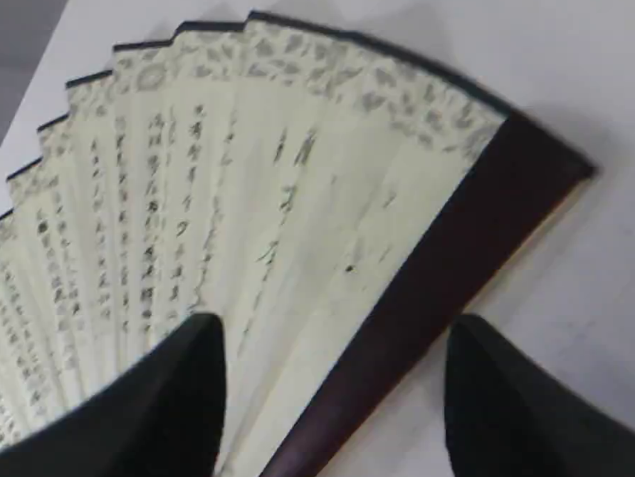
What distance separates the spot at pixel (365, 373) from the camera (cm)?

The camera is 22.8 cm from the spot at pixel (365, 373).

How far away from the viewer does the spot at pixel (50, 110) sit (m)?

The spot at pixel (50, 110) sits about 0.420 m away.

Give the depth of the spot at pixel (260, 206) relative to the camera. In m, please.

That's 0.262 m.

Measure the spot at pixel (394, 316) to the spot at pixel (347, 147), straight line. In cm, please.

6.1 cm

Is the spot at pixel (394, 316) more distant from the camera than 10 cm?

yep

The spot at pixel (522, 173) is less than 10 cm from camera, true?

nope

